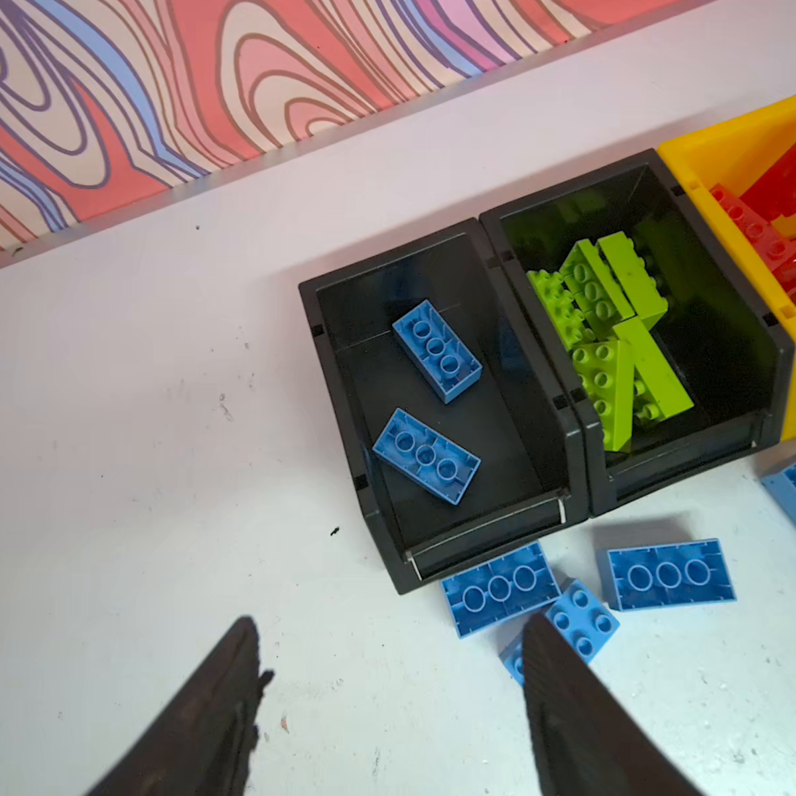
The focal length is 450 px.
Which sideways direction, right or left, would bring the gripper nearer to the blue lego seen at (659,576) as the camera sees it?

right

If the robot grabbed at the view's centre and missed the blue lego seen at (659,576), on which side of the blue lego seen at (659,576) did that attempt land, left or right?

left

